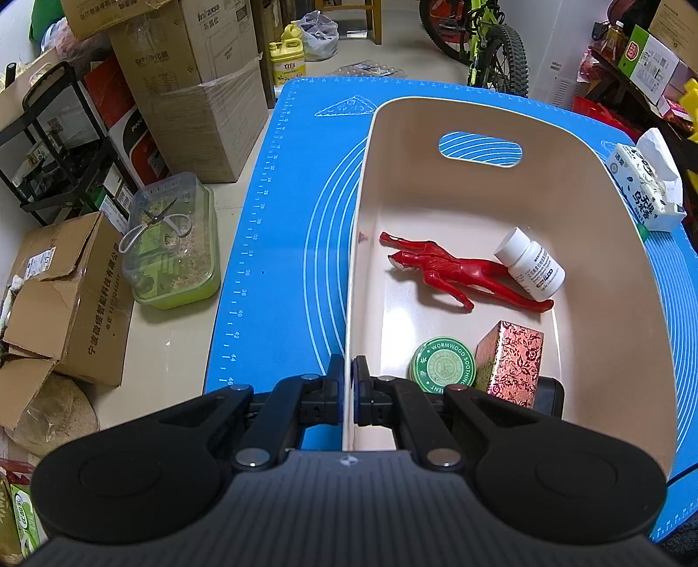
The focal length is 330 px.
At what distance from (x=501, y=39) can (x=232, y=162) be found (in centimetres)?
89.3

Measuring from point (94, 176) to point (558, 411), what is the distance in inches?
41.32

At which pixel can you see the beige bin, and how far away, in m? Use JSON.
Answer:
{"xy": [611, 271], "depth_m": 0.202}

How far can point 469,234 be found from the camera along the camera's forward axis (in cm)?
30.7

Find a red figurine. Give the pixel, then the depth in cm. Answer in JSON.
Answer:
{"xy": [453, 271], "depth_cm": 26.1}

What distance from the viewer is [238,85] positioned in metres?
0.815

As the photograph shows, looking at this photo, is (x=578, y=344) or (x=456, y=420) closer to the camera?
(x=456, y=420)

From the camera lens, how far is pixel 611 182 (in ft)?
0.629

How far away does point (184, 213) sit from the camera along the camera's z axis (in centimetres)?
70.8

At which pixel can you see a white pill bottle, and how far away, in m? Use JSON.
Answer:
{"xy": [529, 264], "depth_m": 0.237}

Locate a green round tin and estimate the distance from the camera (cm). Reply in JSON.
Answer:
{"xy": [443, 364], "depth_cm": 22.6}

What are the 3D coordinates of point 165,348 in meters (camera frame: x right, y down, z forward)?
(-0.467, 0.160, 0.716)

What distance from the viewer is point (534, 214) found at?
0.295 metres

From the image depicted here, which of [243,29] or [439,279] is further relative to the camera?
[243,29]

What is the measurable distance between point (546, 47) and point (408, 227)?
1.421 meters

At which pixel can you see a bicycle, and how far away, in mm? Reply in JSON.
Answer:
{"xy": [488, 39], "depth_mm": 744}

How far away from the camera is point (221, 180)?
37.98 inches

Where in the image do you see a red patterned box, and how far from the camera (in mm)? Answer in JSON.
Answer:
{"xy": [513, 357], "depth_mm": 193}

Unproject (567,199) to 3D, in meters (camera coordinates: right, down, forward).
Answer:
(0.207, -0.082, 0.253)

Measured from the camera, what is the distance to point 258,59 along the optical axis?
88.9 cm

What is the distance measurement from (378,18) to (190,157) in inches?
54.89

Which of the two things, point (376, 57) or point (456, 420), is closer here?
point (456, 420)

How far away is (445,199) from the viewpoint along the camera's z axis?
0.309 metres
